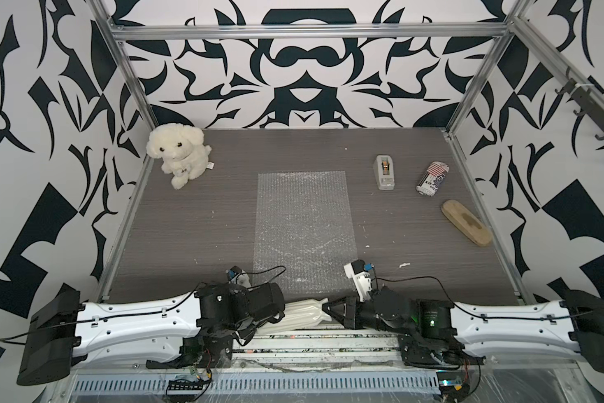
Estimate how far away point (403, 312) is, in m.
0.578
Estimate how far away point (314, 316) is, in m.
0.741
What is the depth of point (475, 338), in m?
0.561
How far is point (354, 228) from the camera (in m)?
0.963
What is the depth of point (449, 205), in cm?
98.9
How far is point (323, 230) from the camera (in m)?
0.959
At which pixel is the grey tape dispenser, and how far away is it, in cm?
(384, 166), 105.5 cm
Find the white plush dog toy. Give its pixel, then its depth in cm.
(186, 156), 98.9 cm
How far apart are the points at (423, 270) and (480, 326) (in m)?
0.329
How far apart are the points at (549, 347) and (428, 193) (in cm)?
53.7
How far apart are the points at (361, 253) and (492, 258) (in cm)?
38.3
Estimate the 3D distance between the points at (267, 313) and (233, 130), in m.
0.793
